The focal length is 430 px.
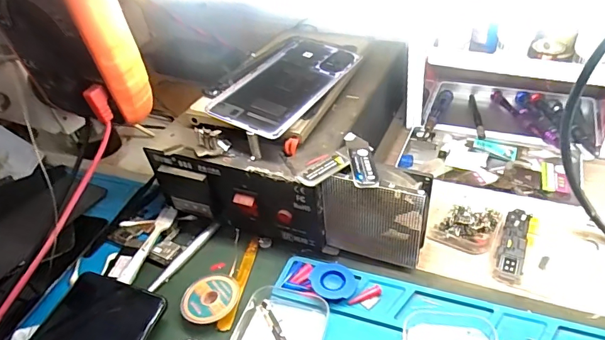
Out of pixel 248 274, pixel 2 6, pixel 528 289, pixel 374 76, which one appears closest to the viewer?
pixel 2 6

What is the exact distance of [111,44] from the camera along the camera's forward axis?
0.284 meters

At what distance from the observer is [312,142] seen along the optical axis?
36.2 cm

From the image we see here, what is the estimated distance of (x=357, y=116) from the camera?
385 millimetres

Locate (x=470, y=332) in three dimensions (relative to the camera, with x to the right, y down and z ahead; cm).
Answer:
(11.9, 11.5, 29.4)

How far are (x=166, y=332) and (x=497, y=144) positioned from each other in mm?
370

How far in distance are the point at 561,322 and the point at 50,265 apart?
41.6 cm

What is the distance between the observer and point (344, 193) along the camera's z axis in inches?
12.82

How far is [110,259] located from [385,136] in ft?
1.011

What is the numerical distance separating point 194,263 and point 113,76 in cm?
17.5

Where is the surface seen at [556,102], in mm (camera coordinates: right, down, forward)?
(296, -78, 485)

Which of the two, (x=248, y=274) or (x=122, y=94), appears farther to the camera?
(x=248, y=274)

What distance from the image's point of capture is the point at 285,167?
1.114 feet

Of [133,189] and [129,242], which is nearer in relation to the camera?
[129,242]

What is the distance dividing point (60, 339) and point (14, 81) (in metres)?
0.211

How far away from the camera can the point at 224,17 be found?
541 millimetres

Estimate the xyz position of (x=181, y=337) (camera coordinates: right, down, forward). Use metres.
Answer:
(-0.092, 0.128, 0.332)

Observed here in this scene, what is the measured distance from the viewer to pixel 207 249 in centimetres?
40.0

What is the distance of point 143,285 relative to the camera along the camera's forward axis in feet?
1.213

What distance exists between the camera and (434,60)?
443mm

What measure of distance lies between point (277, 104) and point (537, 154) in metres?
0.283

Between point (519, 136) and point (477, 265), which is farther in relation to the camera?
point (519, 136)

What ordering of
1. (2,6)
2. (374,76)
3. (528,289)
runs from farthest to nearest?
(374,76) > (528,289) > (2,6)
